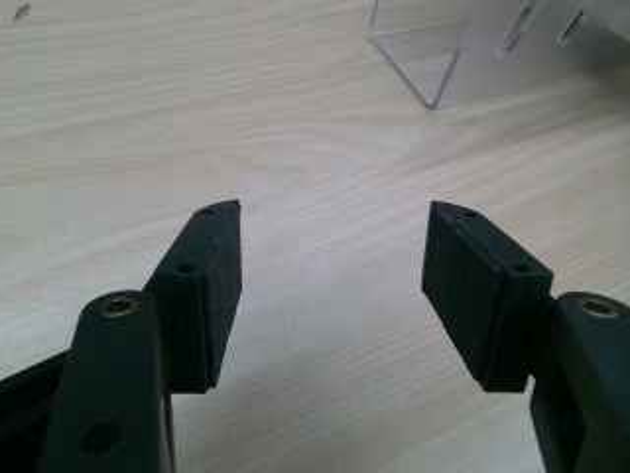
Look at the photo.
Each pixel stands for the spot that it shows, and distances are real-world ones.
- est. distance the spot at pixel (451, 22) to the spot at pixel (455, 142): 4.0 in
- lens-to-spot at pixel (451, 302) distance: 3.8 in
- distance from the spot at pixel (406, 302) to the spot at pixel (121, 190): 4.6 in
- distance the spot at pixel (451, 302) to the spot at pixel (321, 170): 4.0 in
